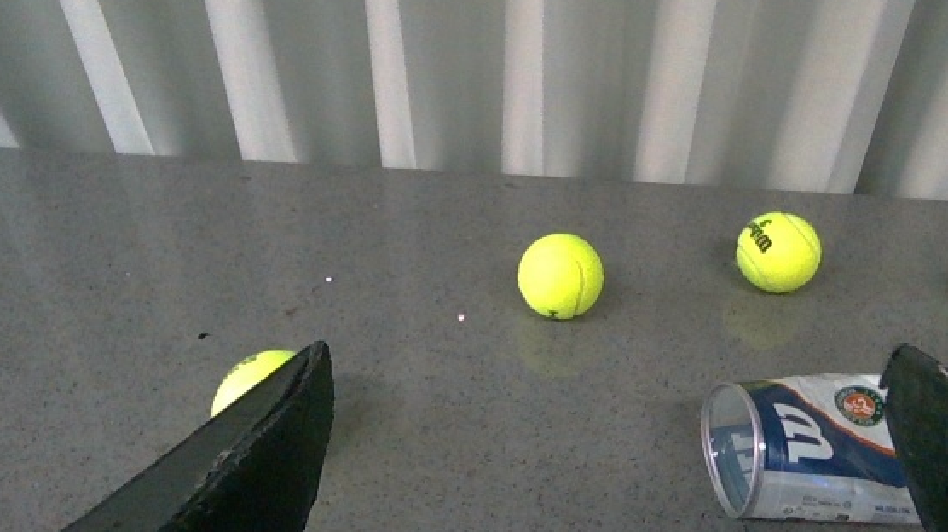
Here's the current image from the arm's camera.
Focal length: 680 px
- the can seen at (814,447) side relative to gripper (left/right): right
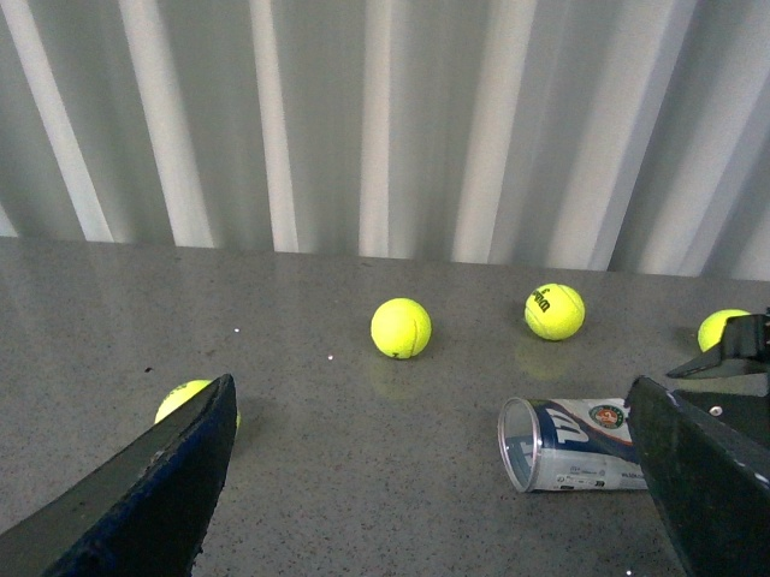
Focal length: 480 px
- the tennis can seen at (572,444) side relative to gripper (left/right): right
